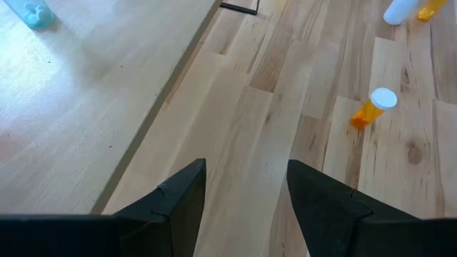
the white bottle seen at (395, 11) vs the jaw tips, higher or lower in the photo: higher
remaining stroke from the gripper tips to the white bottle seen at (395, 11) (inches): 13
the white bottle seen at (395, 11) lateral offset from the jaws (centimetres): right: 27
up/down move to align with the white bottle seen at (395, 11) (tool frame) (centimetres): up: 11
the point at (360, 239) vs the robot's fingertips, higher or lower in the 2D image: lower
